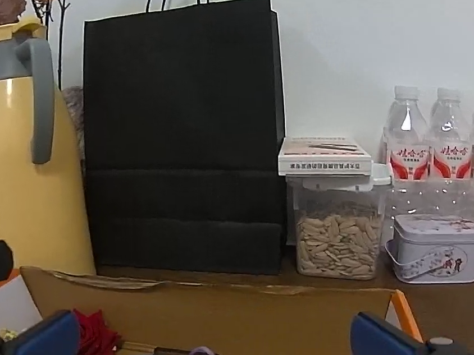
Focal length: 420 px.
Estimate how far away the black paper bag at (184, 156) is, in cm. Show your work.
True size: about 32.7 cm
Edges: (181, 7), (188, 269)
Apparent size = sqrt((188 - 181)^2 + (269 - 7)^2) = 262 px
Depth = focal length * true size / apparent size = 420 * 32.7 / 262 = 52.4 cm
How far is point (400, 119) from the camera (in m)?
0.51
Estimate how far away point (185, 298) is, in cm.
32.3
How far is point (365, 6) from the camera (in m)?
0.49
